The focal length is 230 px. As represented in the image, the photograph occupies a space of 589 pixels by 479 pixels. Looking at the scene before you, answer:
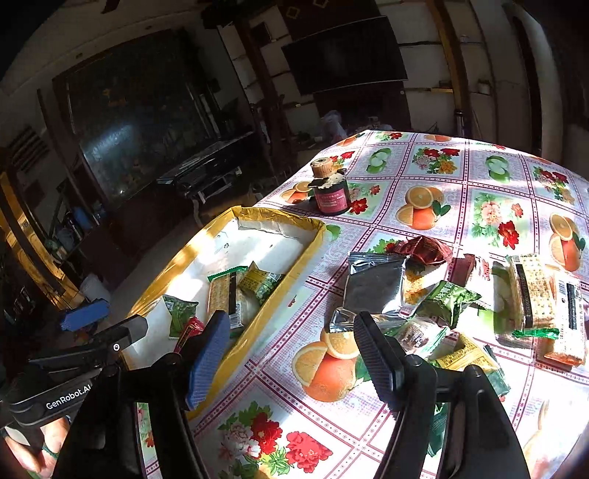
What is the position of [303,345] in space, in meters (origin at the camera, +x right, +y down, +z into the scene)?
(0.013, 0.089, 0.211)

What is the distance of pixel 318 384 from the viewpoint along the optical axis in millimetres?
175

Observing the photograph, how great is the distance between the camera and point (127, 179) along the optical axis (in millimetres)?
2201

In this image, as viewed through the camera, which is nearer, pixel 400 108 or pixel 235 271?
pixel 235 271

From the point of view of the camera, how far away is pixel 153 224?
249.2 centimetres

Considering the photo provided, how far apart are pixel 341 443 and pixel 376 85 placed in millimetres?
2508

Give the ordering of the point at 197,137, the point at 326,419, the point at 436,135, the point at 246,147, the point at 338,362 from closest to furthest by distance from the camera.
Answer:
the point at 326,419 < the point at 338,362 < the point at 436,135 < the point at 246,147 < the point at 197,137

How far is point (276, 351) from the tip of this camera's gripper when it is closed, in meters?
0.106

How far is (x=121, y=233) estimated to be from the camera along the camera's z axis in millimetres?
2163

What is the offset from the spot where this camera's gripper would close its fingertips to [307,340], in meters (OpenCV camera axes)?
(0.016, 0.049, 0.084)

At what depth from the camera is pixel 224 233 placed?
14.96 inches

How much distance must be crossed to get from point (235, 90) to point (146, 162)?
156.9cm

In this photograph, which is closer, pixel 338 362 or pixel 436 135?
pixel 338 362

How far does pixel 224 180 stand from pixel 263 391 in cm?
193.3

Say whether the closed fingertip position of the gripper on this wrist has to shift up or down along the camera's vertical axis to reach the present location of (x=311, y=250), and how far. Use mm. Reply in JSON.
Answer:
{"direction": "up", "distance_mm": 41}

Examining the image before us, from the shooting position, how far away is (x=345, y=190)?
0.341 metres

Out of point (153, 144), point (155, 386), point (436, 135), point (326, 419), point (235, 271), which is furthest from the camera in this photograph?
point (153, 144)

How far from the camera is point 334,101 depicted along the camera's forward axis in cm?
206.6

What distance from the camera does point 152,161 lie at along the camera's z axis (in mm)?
2408

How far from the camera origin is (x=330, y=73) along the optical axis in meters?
1.778

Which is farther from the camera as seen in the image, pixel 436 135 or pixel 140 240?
pixel 140 240

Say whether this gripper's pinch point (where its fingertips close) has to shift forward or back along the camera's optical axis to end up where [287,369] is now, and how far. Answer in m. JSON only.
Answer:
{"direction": "forward", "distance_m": 0.066}

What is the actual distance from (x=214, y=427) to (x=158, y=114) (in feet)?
11.157

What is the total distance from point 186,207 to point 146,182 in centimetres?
67.8

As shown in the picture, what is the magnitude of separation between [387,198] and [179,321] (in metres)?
0.354

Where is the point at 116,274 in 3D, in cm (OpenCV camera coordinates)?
(-214.5, 24.4, 217.2)

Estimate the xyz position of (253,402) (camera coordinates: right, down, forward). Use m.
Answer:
(-0.035, 0.138, 0.177)
